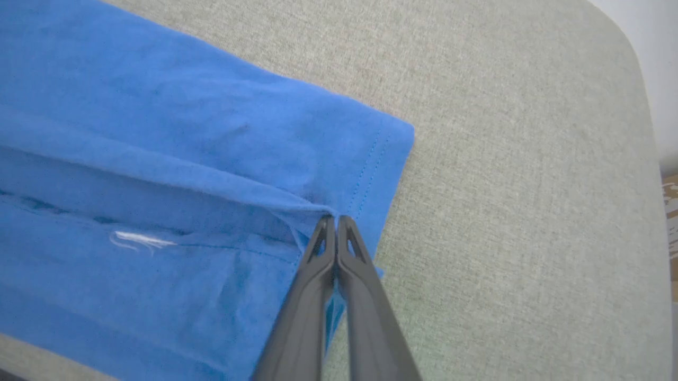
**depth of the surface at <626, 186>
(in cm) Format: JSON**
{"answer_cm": 19.2}

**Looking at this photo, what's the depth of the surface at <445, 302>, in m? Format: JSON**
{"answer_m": 0.137}

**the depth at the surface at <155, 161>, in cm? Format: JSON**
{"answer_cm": 11.1}

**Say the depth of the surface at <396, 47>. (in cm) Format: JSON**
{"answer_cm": 16.5}

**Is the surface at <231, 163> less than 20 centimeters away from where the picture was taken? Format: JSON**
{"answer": true}

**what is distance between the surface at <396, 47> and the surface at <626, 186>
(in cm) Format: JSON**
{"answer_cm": 20.8}

